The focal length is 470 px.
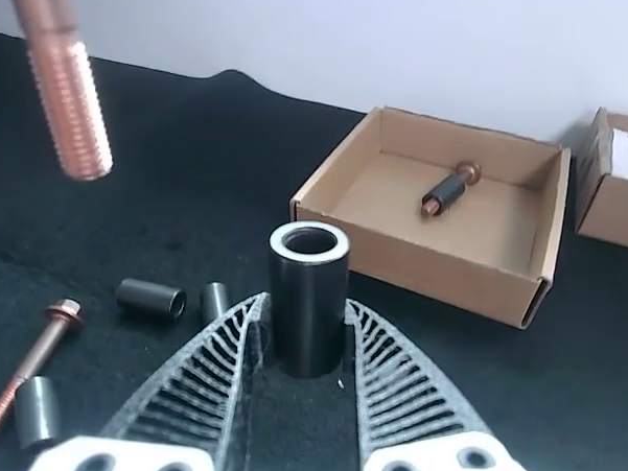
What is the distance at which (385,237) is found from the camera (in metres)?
0.27

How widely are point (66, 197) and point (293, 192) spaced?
168mm

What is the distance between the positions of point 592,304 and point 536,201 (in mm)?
100

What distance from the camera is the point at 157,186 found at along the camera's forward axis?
367 millimetres

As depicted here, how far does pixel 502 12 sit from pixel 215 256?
0.30 metres

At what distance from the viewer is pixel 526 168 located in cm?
36.5

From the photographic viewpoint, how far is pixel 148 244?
31.7 cm

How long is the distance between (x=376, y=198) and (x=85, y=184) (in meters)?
0.23

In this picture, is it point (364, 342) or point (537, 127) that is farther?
point (537, 127)

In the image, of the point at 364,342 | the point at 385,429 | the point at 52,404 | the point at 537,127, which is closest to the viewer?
the point at 385,429

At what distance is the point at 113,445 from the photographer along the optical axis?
0.07m

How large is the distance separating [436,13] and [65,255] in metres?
0.34

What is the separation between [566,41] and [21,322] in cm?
42.7

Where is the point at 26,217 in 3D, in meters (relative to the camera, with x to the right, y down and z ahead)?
(-0.202, -0.013, 0.336)

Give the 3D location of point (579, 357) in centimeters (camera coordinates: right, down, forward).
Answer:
(14.4, 6.6, 25.7)

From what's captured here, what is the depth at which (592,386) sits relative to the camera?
245mm

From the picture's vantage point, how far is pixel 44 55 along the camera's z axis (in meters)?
0.10

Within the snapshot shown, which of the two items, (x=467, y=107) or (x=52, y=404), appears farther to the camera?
(x=467, y=107)

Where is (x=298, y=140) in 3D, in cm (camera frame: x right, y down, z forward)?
(-1.4, -8.6, 42.8)

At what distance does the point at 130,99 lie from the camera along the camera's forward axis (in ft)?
1.58

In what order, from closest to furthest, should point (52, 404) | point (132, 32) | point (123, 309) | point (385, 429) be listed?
1. point (385, 429)
2. point (52, 404)
3. point (123, 309)
4. point (132, 32)

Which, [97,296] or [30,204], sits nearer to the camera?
[97,296]

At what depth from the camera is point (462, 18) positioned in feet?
1.29
